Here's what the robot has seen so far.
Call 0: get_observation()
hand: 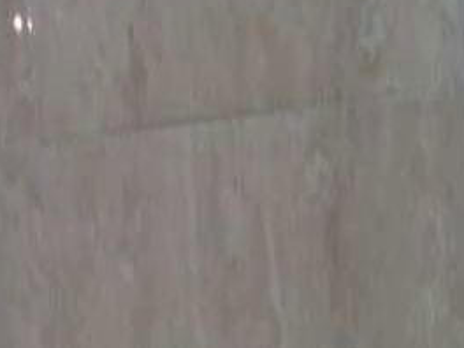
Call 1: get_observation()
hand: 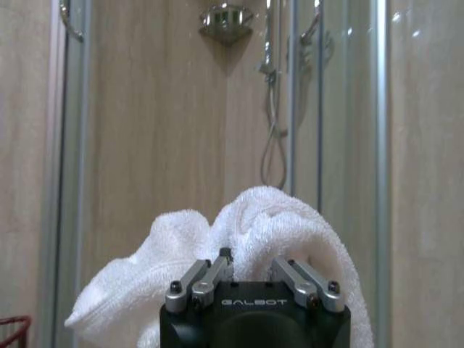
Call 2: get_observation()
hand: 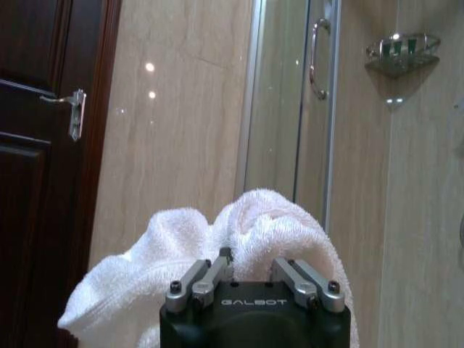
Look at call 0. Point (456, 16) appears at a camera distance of 36.8 cm.
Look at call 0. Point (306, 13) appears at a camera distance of 34.7 cm.
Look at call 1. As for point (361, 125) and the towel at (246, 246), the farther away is point (361, 125).
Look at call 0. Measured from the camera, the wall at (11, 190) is 30.2 cm away.
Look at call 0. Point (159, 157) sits 32.3 cm from the camera.
